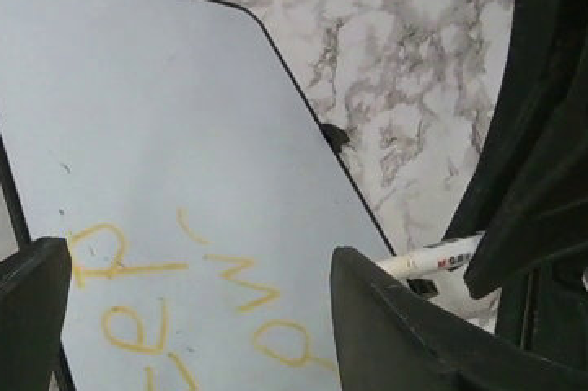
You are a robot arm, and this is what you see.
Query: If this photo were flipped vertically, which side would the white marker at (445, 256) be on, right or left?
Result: Right
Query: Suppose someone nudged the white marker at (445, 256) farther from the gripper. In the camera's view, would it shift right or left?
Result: Right
